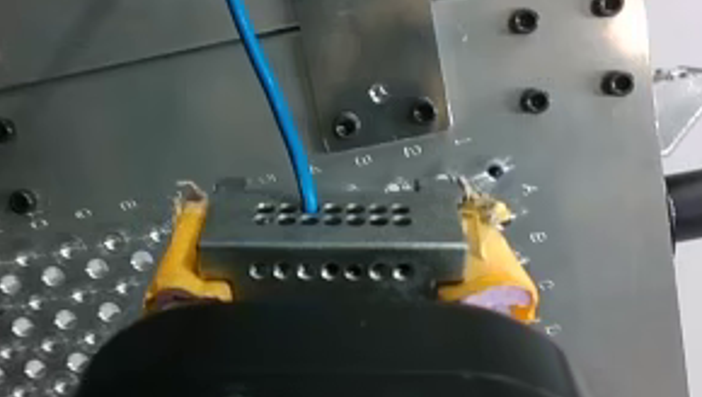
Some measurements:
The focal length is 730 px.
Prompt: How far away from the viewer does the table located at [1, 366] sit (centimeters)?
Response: 32.2 cm

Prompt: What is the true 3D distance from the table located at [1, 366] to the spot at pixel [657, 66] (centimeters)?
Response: 31.2 cm

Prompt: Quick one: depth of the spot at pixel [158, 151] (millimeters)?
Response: 299 mm

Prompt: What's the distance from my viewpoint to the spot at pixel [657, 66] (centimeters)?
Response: 30.9 cm

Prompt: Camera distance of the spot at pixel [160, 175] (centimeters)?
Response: 30.1 cm

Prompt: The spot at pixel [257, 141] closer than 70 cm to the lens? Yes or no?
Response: yes

